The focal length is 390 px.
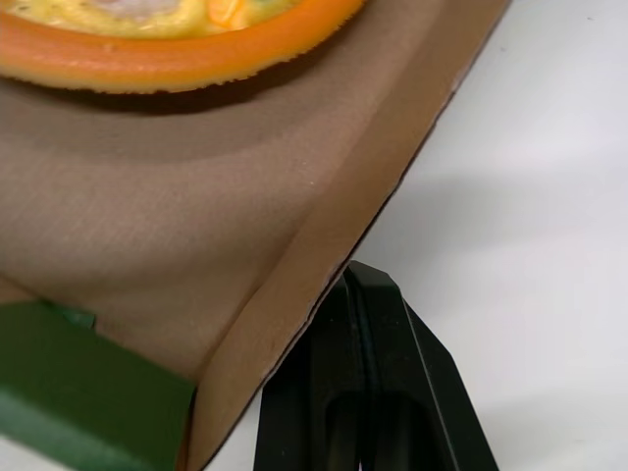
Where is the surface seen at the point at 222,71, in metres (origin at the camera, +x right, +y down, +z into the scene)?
(-0.021, -0.037, 0.084)

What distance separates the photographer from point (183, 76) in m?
0.082

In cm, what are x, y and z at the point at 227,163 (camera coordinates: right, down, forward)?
(-2.2, -1.9, 9.7)

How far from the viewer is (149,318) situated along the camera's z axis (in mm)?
95

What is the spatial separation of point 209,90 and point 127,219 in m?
0.037

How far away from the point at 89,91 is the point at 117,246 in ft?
0.120

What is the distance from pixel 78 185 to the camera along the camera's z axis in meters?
0.090

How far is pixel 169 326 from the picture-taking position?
0.316 feet

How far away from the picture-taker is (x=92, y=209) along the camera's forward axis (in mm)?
91

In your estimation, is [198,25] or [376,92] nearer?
[198,25]

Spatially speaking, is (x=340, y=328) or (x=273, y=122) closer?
(x=340, y=328)

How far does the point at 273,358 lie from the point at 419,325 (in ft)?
0.088

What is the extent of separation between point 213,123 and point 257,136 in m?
0.011

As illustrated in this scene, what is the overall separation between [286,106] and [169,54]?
31 mm

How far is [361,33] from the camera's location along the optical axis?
10.4 cm

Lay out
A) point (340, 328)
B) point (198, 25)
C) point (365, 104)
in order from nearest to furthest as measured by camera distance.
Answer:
point (340, 328) → point (198, 25) → point (365, 104)

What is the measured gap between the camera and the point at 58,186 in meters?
0.089

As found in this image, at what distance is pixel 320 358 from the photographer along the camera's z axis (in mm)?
61

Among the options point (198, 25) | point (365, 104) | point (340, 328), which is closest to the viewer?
point (340, 328)

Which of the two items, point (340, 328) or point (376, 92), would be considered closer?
point (340, 328)

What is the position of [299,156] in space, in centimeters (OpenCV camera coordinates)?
(-0.4, -2.1, 10.1)

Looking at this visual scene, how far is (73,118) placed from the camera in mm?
88

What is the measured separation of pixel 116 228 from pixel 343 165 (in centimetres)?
6.0
